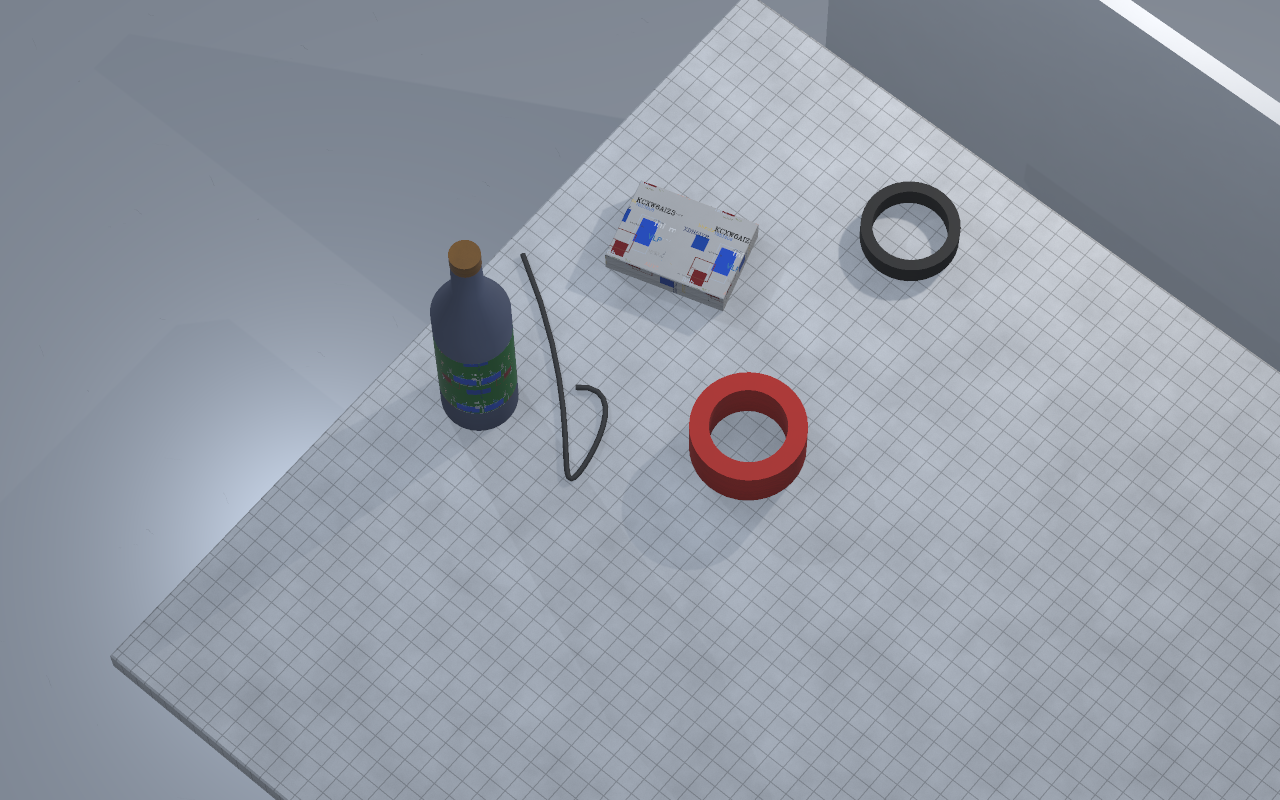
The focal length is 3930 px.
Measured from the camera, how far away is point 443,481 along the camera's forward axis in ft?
12.421

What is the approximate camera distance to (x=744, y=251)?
12.653 feet

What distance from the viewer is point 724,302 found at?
384.8 cm

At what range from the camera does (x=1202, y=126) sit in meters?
3.914

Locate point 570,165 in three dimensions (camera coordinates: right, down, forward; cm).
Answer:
(-8.2, -27.6, 462.2)

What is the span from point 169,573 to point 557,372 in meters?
0.765

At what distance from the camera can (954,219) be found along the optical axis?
3874 mm

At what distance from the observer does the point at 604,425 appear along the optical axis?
380.4 centimetres

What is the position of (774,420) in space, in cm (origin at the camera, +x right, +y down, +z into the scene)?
(13.1, 2.0, 380.9)

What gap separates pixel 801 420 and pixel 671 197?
0.282m

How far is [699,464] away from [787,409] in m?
0.100

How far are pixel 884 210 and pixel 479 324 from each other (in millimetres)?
497

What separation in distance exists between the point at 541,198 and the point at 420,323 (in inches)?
8.40

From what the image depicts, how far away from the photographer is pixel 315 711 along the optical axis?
368.7 centimetres

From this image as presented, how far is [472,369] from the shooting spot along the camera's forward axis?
12.081ft

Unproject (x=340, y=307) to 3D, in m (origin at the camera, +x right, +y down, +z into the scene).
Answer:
(-0.347, -0.107, 4.546)

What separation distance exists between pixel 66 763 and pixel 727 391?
98.5cm

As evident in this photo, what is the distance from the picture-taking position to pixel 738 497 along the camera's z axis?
3.770 m
